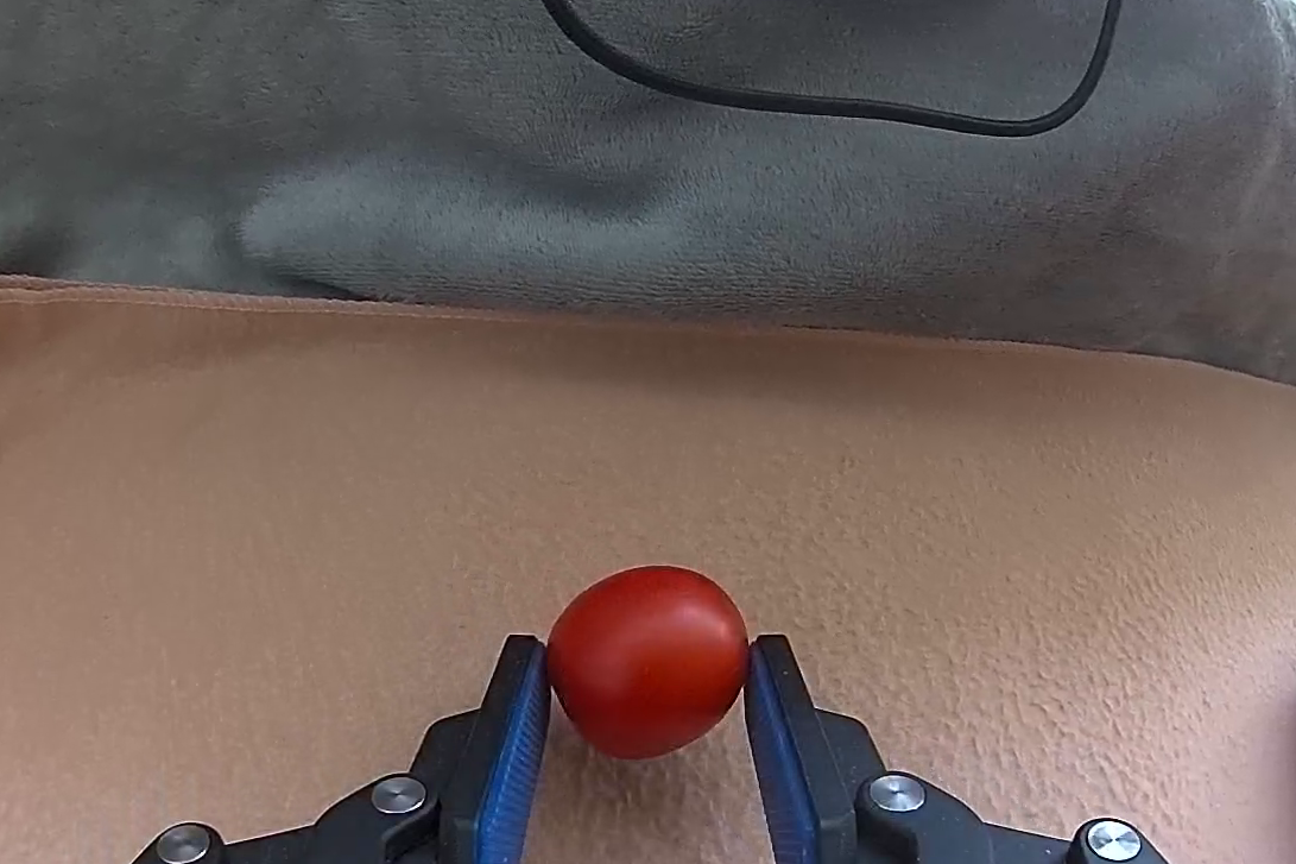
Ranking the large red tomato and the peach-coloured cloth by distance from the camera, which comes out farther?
peach-coloured cloth
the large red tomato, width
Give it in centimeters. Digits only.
3.2
